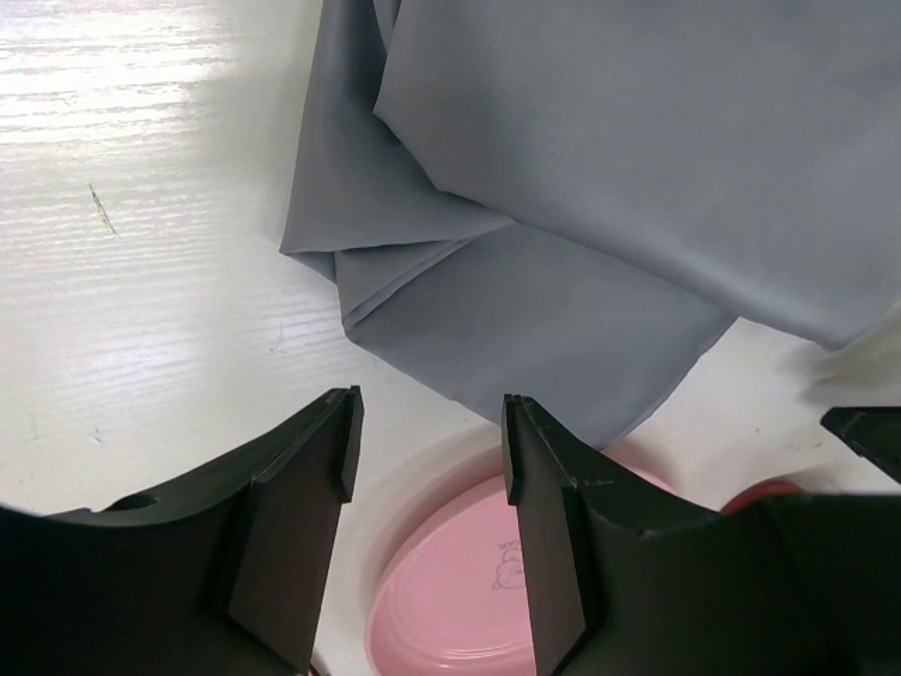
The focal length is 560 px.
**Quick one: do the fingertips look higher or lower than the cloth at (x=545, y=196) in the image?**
lower

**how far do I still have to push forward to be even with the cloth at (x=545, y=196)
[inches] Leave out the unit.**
3.1

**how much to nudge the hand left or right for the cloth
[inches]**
right by 1.5

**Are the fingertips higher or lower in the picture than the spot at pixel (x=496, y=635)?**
higher

